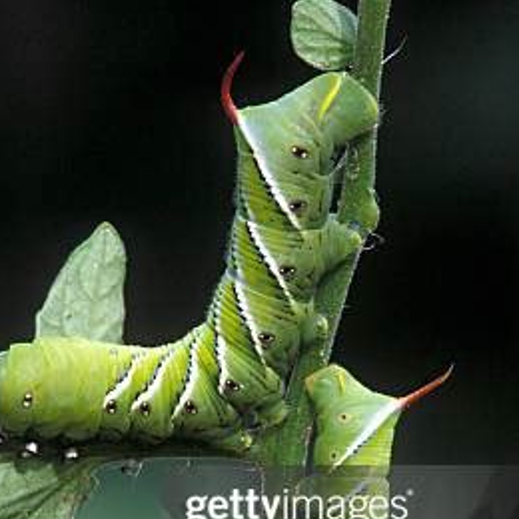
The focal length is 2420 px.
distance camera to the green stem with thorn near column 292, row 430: 13 in.
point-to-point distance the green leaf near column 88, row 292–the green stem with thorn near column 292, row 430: 2 in.
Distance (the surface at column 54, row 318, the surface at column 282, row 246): 2 in.
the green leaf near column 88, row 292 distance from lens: 14 in.
